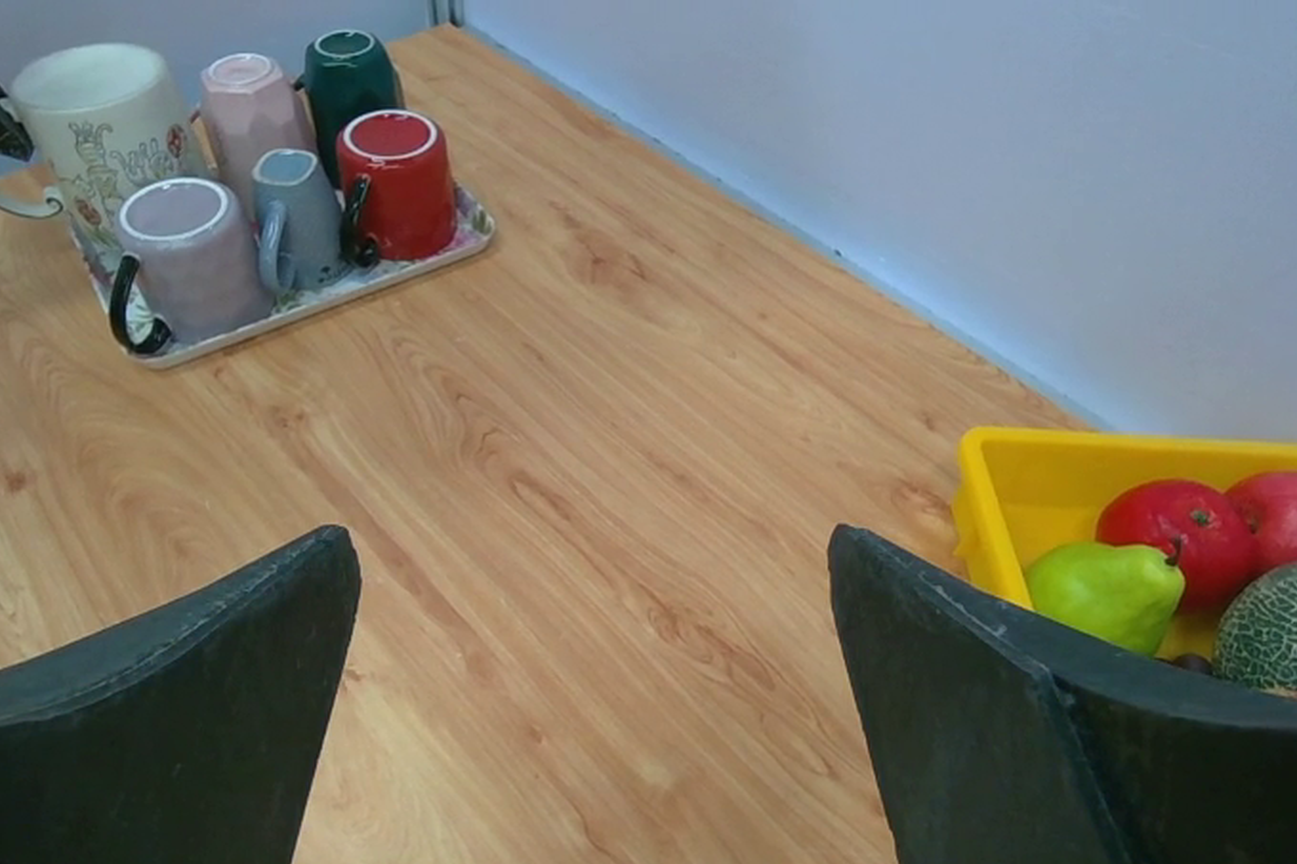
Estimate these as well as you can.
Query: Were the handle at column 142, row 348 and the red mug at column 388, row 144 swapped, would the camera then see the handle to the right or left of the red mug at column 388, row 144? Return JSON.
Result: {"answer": "right"}
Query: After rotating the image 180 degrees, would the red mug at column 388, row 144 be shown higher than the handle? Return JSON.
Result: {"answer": "no"}
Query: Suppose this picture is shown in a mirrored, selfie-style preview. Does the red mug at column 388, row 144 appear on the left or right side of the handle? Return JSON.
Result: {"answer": "left"}
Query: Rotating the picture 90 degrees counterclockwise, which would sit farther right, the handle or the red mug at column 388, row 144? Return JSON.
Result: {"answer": "the handle"}
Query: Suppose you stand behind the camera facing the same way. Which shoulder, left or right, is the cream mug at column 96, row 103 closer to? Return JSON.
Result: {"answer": "left"}
